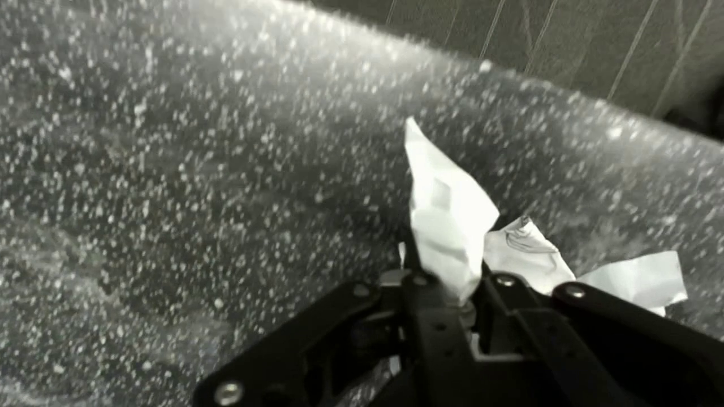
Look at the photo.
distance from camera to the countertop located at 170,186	18 cm
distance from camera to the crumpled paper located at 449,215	14 cm
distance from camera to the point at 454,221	14 cm
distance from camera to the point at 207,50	16 cm
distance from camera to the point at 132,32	16 cm
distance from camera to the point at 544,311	10 cm
